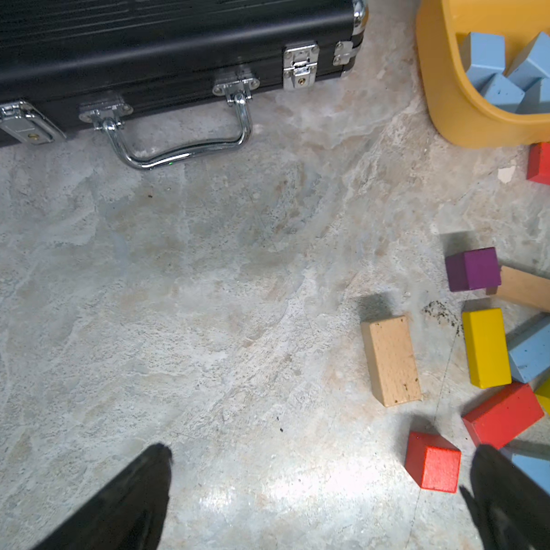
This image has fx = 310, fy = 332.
**sideways + vertical offset from gripper axis to the red cube located at (433, 457)
Answer in a sentence.**
Depth aside, aligning with the red cube located at (433, 457) needs a move of 85 millimeters right and 125 millimeters down.

**Operator question: is the light-blue block located at (547, 342) on the right of the gripper?**
yes

